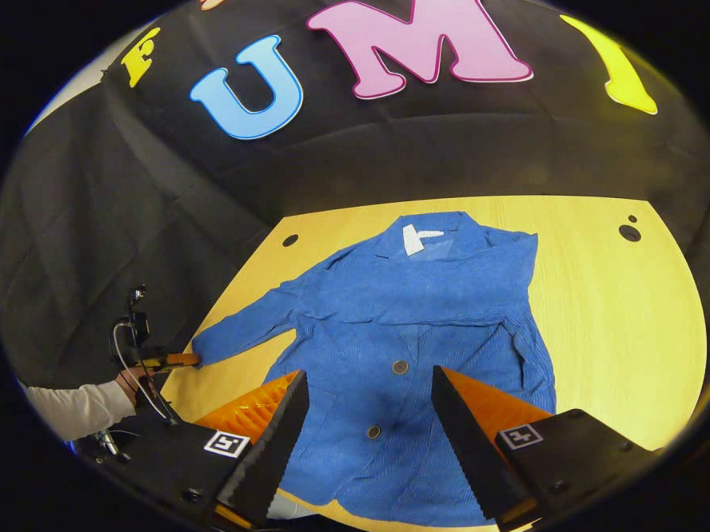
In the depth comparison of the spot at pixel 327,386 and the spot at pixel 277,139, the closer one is the spot at pixel 327,386.
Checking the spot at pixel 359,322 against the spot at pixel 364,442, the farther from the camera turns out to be the spot at pixel 359,322.
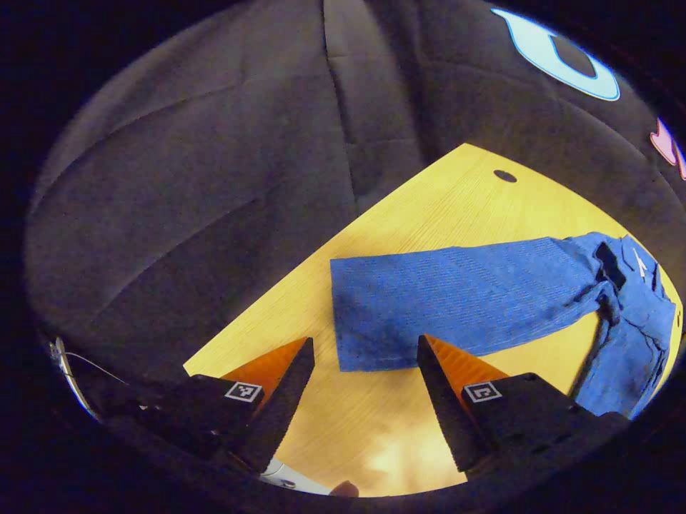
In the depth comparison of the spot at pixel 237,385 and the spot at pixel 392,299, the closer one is the spot at pixel 237,385.
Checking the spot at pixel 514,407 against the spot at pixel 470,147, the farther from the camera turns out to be the spot at pixel 470,147.
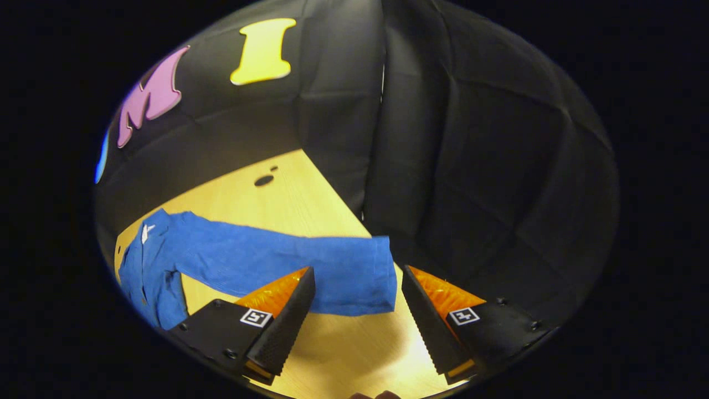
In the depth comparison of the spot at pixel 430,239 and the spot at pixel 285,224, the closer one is the spot at pixel 285,224.
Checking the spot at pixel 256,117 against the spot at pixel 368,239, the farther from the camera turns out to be the spot at pixel 256,117.
